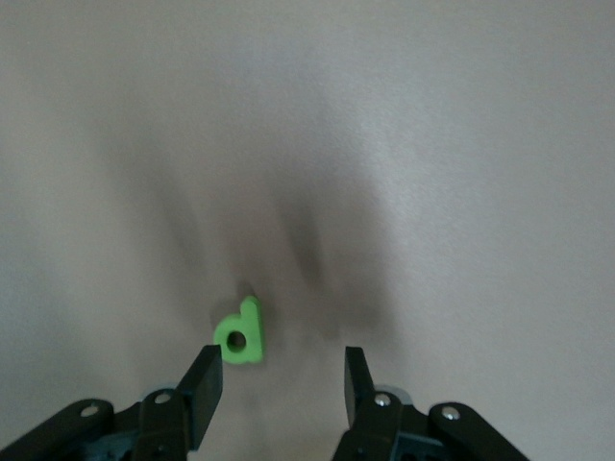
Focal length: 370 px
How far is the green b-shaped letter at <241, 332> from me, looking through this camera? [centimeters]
That's 19.1 centimeters.
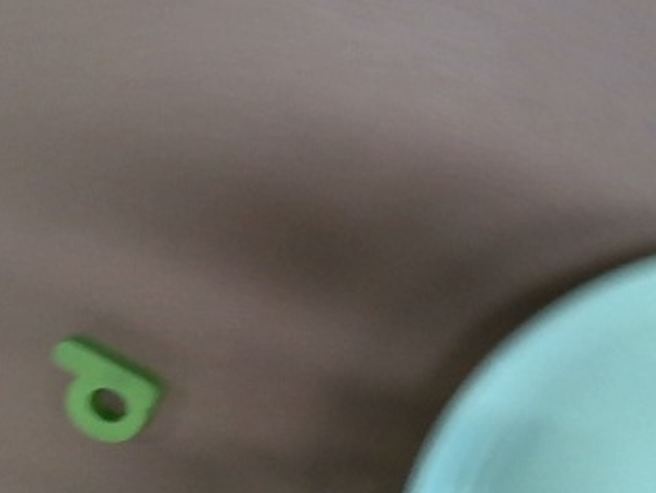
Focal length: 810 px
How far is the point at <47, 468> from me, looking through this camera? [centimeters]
That's 25.2 centimeters.
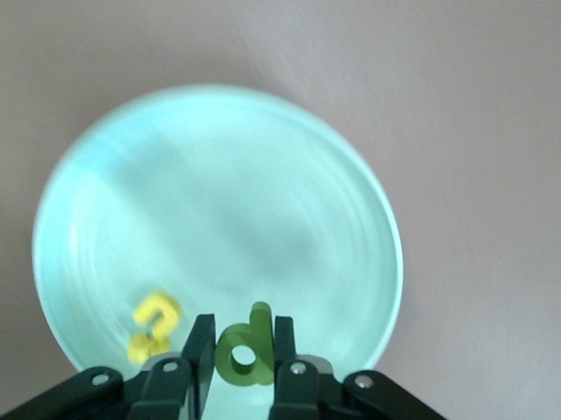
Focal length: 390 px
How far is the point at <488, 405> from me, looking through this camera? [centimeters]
That's 25.4 centimeters.
